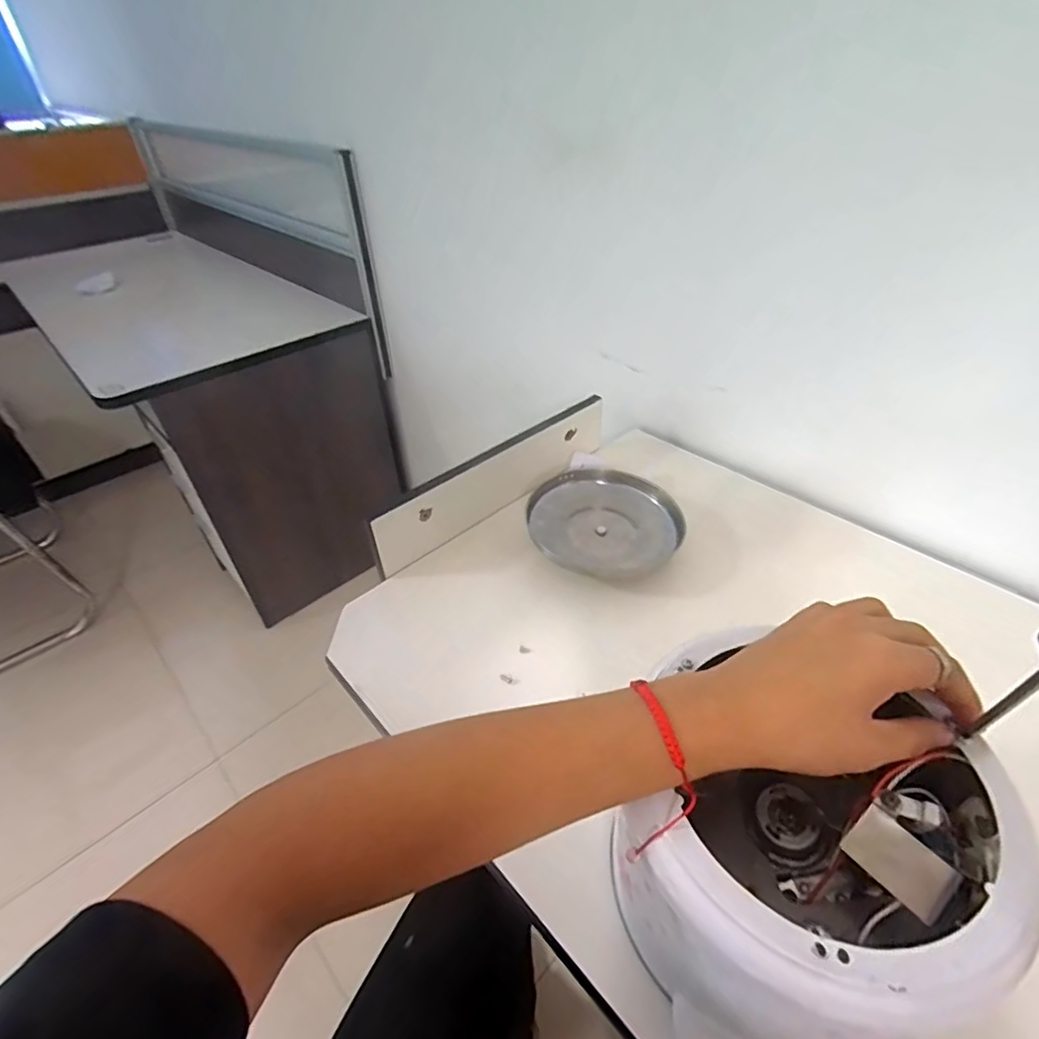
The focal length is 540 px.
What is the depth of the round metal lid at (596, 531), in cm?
68.2
